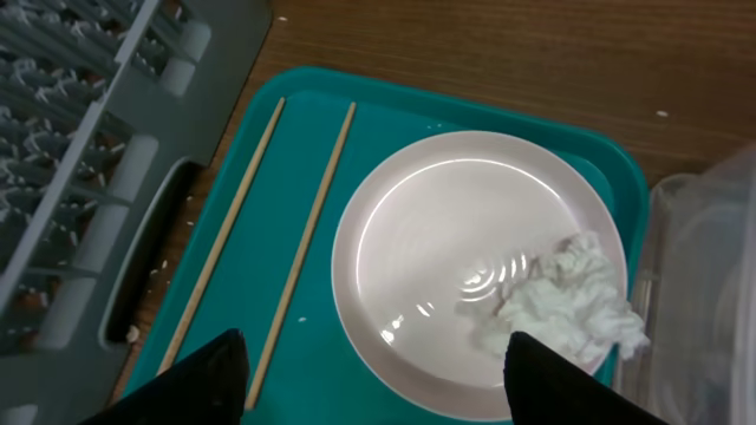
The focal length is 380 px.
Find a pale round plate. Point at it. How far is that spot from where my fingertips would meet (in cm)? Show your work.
Where the fingertips would meet: at (373, 351), depth ≈ 9.5 cm
Pale round plate: at (474, 200), depth ≈ 27.2 cm
Forward = object depth - fingertip depth = 27.2 - 9.5 = 17.7 cm
Right of the fingertips ≈ 7.1 cm
Down from the fingertips ≈ -4.2 cm
Straight-line distance = √(forward² + right² + down²) = √(17.7² + 7.1² + (-4.2)²) = 19.5 cm
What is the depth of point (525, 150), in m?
0.26
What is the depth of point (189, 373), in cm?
7.0
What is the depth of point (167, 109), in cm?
28.0
